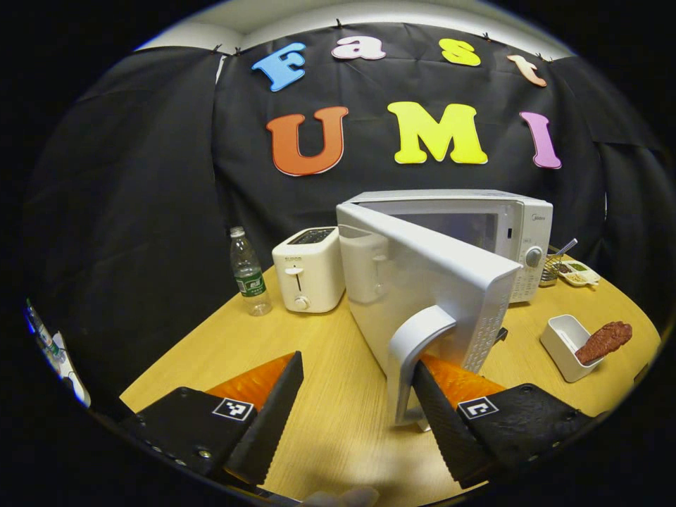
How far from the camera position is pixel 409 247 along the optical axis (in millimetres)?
154

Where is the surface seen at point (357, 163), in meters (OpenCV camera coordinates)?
(0.059, -0.341, 0.697)

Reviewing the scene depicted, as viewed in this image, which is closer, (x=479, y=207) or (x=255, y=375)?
(x=255, y=375)

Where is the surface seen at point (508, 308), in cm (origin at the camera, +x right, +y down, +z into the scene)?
(34.5, 12.8, 34.9)

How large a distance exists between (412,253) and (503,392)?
0.117m

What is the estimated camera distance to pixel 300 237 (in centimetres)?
50.8

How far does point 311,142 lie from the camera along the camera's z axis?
690 millimetres

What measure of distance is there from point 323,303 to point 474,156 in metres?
0.727

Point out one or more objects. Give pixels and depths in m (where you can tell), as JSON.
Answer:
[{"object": "white microwave", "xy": [519, 226], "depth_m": 0.296}, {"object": "wooden table", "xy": [341, 415], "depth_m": 0.210}, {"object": "clear water bottle", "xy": [248, 274]}, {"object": "white toaster", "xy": [308, 272], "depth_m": 0.415}, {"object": "wire holder", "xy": [553, 267]}, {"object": "small white dish", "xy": [562, 342]}]

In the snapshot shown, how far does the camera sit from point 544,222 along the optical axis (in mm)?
271

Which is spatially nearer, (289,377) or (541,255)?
(289,377)

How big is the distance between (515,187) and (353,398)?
863mm

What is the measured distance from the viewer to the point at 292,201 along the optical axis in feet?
2.486

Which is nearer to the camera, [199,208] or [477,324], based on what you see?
[477,324]

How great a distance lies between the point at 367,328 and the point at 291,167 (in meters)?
0.650

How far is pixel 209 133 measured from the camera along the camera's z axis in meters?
0.658

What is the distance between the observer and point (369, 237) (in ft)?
0.776

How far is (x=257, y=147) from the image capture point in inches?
27.73
